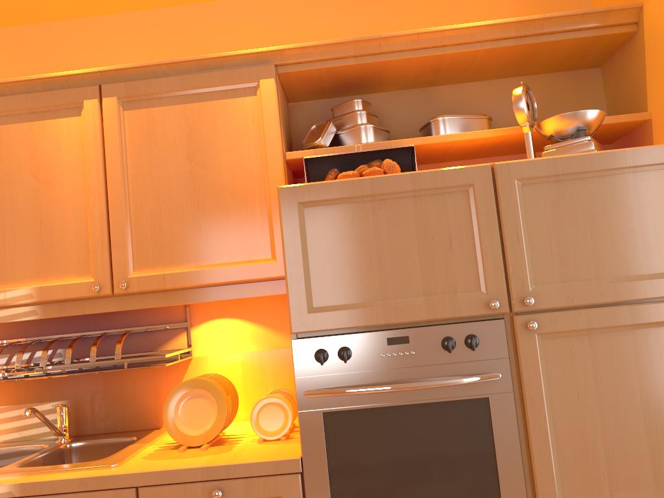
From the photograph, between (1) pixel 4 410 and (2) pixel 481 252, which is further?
(1) pixel 4 410

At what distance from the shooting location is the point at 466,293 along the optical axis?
1.55 meters

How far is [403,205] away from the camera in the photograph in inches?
62.5

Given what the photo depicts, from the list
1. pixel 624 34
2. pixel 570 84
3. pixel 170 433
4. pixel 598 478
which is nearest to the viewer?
pixel 598 478

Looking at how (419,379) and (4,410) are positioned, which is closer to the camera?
(419,379)

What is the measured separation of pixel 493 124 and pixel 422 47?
46cm

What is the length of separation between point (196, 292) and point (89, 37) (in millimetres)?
1199

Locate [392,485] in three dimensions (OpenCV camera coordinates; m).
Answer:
(0.16, 0.62, 1.52)

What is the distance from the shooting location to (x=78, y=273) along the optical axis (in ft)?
6.21

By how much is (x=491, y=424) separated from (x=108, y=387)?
4.69 ft

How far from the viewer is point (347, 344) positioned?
156 cm

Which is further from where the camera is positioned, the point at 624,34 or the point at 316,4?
the point at 316,4

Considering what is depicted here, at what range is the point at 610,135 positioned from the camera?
6.63ft

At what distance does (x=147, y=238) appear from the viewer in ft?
6.21

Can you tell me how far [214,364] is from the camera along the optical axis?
2162mm

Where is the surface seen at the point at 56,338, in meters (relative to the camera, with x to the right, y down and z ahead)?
(-1.03, 0.33, 2.14)

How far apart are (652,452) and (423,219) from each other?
0.85 m

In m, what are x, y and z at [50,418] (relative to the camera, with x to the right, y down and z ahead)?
(-1.06, 0.64, 2.18)

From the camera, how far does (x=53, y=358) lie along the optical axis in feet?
7.22

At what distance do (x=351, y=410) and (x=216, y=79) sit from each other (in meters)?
1.15

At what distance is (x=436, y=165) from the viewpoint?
2.19 meters

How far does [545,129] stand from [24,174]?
1.69 m

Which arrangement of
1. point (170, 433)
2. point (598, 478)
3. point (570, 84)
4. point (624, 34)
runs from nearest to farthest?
point (598, 478), point (170, 433), point (624, 34), point (570, 84)
